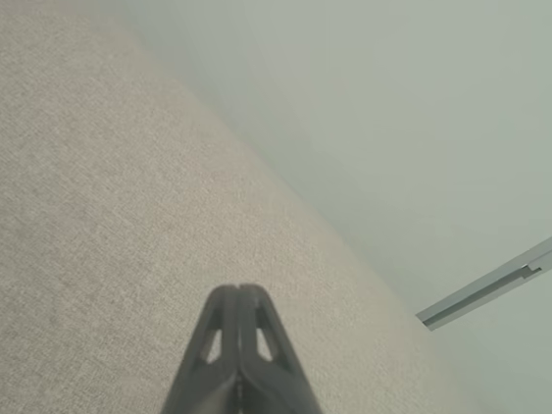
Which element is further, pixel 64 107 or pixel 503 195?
pixel 503 195

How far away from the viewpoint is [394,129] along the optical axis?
2.708 feet

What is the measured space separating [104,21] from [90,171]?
0.228 m

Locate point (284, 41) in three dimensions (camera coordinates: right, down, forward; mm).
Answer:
(13, -251, 772)

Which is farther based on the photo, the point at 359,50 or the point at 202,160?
the point at 359,50

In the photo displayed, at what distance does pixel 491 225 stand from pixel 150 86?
708 millimetres

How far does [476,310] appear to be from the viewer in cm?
98.7

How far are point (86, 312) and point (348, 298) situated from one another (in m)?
0.275

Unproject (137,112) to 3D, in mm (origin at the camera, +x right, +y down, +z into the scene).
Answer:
(-101, -68, 356)

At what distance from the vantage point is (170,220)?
296mm

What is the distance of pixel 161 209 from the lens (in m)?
0.296

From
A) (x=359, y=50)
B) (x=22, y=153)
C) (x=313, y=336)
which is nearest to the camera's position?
(x=22, y=153)

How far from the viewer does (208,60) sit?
31.16 inches

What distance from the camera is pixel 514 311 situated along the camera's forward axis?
98.3cm

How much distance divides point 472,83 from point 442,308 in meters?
0.451

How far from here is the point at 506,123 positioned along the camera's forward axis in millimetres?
812

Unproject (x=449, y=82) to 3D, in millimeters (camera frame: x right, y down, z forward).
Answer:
(269, -190, 788)

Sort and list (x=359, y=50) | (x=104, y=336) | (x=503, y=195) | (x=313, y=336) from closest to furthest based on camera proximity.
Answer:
(x=104, y=336), (x=313, y=336), (x=359, y=50), (x=503, y=195)

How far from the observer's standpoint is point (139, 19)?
2.515 ft

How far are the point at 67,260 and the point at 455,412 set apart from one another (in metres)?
0.414

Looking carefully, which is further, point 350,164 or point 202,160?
point 350,164

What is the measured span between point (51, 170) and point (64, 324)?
0.289 feet

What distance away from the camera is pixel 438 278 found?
3.145ft
